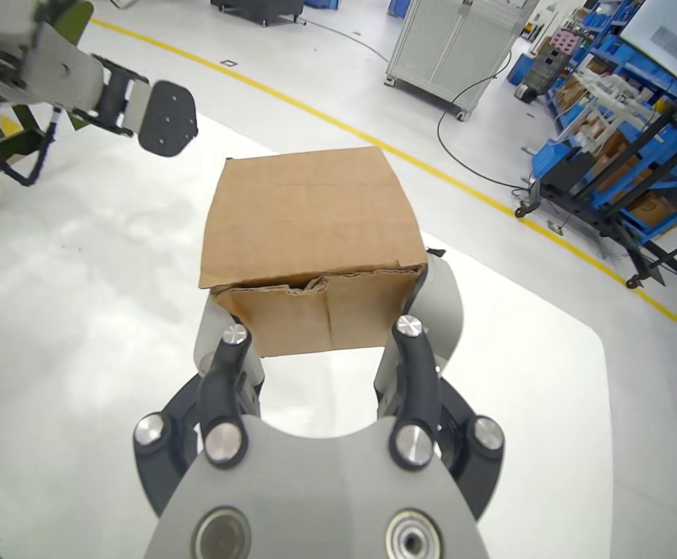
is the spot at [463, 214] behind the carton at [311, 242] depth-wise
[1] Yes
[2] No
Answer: [1]
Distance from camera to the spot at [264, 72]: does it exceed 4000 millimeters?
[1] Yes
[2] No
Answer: [2]
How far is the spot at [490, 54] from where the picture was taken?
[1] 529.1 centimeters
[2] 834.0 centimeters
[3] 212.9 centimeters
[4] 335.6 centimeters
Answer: [3]
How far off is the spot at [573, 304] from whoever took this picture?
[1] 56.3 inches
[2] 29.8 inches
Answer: [1]
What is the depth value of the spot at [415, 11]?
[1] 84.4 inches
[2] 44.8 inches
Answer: [1]
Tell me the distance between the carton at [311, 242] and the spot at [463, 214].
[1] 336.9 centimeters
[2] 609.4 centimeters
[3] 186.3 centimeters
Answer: [3]
